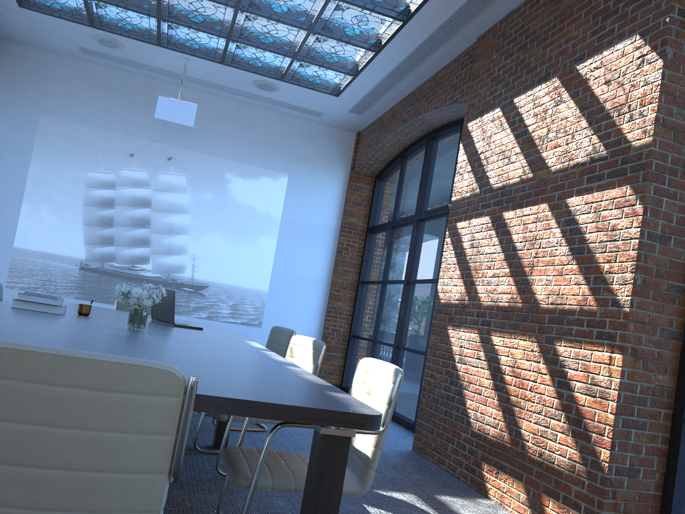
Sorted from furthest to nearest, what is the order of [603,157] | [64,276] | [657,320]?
1. [64,276]
2. [603,157]
3. [657,320]

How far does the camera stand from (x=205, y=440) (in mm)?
4562

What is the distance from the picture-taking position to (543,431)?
3.80m

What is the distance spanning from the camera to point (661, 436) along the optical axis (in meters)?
3.35

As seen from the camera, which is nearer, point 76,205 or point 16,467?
point 16,467

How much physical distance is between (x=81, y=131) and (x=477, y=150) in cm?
562

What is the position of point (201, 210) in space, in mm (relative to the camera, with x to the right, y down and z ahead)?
(-2041, -1017, 8593)

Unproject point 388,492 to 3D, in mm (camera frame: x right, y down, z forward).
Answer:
(312, 1419, 3977)

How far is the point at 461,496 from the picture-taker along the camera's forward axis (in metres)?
4.18

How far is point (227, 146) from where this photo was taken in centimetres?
872

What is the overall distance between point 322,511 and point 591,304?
2.38 meters

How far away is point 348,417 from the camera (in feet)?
6.06

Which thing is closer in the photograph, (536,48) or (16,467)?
(16,467)

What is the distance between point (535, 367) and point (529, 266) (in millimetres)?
741

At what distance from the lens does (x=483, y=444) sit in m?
4.41

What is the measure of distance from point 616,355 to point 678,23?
1948 millimetres

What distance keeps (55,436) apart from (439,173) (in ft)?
20.9

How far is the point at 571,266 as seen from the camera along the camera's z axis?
383 cm

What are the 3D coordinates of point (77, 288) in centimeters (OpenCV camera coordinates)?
(-362, 11, 809)

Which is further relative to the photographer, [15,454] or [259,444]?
[259,444]

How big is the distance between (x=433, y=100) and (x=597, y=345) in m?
3.99

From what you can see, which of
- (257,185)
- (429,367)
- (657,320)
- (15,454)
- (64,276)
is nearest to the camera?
(15,454)

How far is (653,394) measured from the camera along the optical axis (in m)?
3.34
